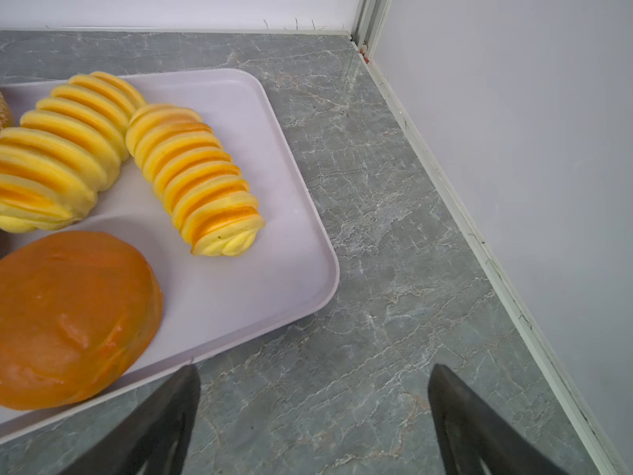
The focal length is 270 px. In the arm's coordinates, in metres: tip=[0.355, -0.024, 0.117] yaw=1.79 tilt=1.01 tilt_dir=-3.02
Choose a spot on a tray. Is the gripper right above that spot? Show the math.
Tray: at (231, 299)
Where the gripper would land: (287, 389)
Gap right in the image: about -0.046 m
Gap up in the image: about 0.056 m
Image right, in the arm's axes = (cos(yaw), sin(yaw)) = (cos(1.79), sin(1.79)) = (-0.217, 0.976)
Image up, in the arm's axes = (-sin(yaw), cos(yaw)) = (-0.976, -0.217)
Move = gap right * image right + gap up * image up = -0.046 * (-0.217, 0.976) + 0.056 * (-0.976, -0.217) = (-0.045, -0.057) m
Goal = tip + move = (0.355, -0.024) + (-0.045, -0.057) = (0.310, -0.081) m
Length of the move = sqrt((-0.045)^2 + (-0.057)^2) = 0.073 m
Lined up (within 0.02 m)? 0.073 >= 0.02, so no
